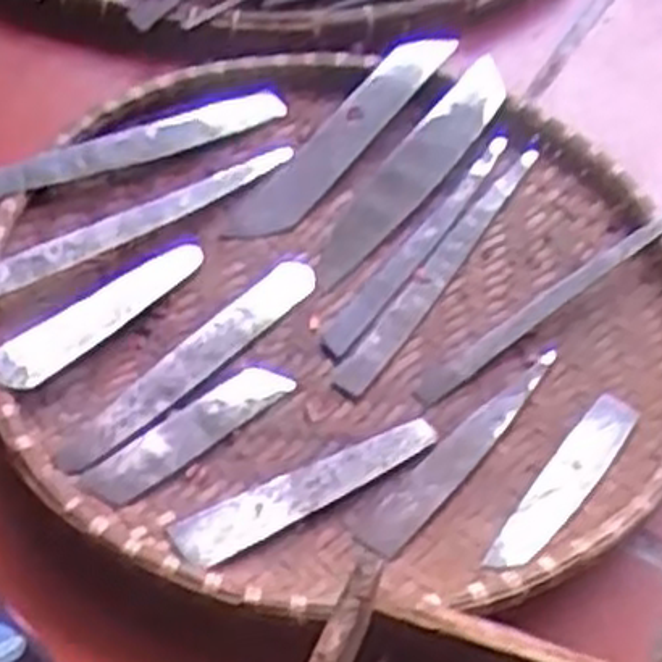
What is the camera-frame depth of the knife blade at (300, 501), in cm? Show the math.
Opposite edges: (178, 554), (432, 425)
Real span parallel to the image plane ≈ 12.6 cm
Apparent span = sqrt((432 - 178)^2 + (554 - 425)^2) = 285 px
Focal length ≈ 1120 px
Distance from the camera = focal length * real span / apparent span = 1120 * 12.6 / 285 = 49.5 cm
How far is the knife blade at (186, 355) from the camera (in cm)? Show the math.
Opposite edges: (60, 468), (311, 266)
Real span parallel to the image plane ≈ 15.2 cm
Apparent span = sqrt((311 - 60)^2 + (468 - 266)^2) = 322 px
Distance from the camera = focal length * real span / apparent span = 1120 * 15.2 / 322 = 52.9 cm
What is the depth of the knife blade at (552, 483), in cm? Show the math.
Opposite edges: (624, 402), (501, 569)
Real span parallel to the image plane ≈ 9.3 cm
Apparent span = sqrt((624 - 501)^2 + (569 - 402)^2) = 207 px
Distance from the camera = focal length * real span / apparent span = 1120 * 9.3 / 207 = 50.3 cm
